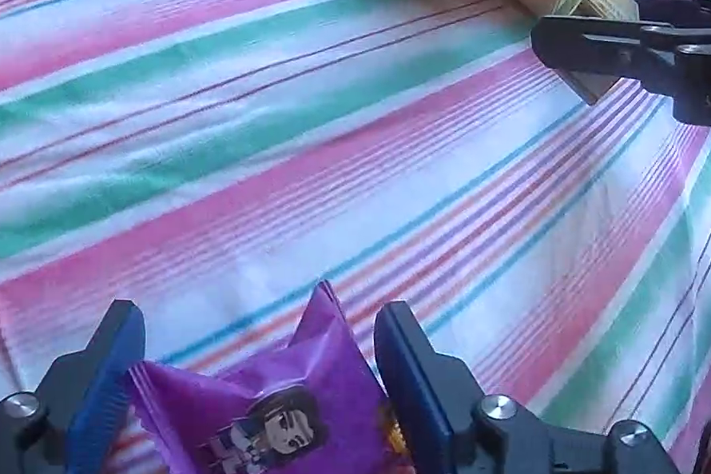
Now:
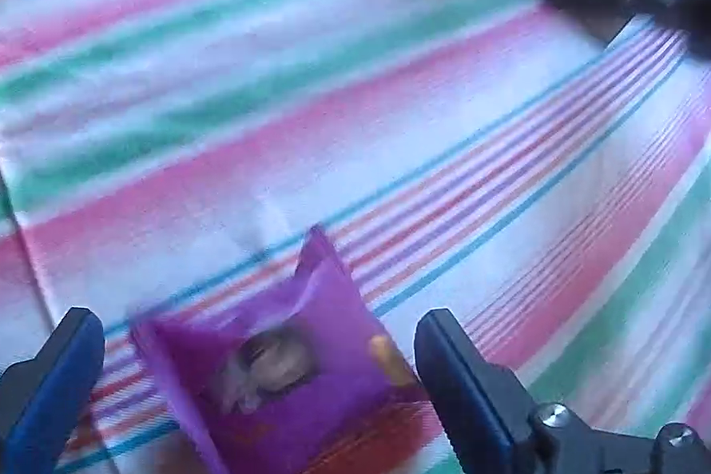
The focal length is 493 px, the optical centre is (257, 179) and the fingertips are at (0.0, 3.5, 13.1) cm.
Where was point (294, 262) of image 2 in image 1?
[283, 327]
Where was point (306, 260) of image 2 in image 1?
[309, 321]
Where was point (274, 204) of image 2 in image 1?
[255, 265]
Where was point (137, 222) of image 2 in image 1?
[109, 283]
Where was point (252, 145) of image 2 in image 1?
[231, 200]
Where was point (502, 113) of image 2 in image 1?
[487, 166]
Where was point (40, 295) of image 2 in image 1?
[8, 357]
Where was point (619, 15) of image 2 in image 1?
[613, 75]
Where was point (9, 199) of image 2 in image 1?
out of view
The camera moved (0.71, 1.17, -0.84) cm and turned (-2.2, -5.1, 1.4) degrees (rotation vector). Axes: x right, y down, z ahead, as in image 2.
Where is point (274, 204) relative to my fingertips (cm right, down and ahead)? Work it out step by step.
In image 1: (255, 265)
Lens distortion: small
With the camera's turn undone = (255, 265) rotated by (2.2, 5.1, -1.4) degrees = (301, 245)
Parallax in y = 245 - 204 = 41 px
Pixels from centre = 245 - 179 = 66 px
Depth = (focal length × move down - pixels from centre × move ahead) / parallax = (493 × 1.17 - 66 × (-0.84)) / 41 = (576.81 - (-55.44)) / 41 = 632.25 / 41 = 15.4 cm
Right of the camera = (x - centre x) × depth / focal length = (274 - 257) × 15.4 / 493 = 0.5 cm
Down from the camera = (y - centre y) × depth / focal length = (204 - 179) × 15.4 / 493 = 0.8 cm
From the fingertips = (right, down, depth) - fingertips = (0.5, 0.8, 15.4) - (0.0, 3.5, 13.1) = (0.5, -2.7, 2.3) cm
Between the fingers? no
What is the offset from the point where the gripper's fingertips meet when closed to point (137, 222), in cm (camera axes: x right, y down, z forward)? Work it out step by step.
In image 1: (109, 283)
Lens distortion: too large to triangulate
Estimated depth ≈ 14.1 cm
Right of the camera = (x - centre x) × depth / focal length = (137 - 257) × 14.1 / 493 = -3.4 cm
Down from the camera = (y - centre y) × depth / focal length = (222 - 179) × 14.1 / 493 = 1.2 cm
From the fingertips = (right, down, depth) - fingertips = (-3.4, 1.2, 14.1) - (0.0, 3.5, 13.1) = (-3.4, -2.3, 1.0) cm
Between the fingers? no
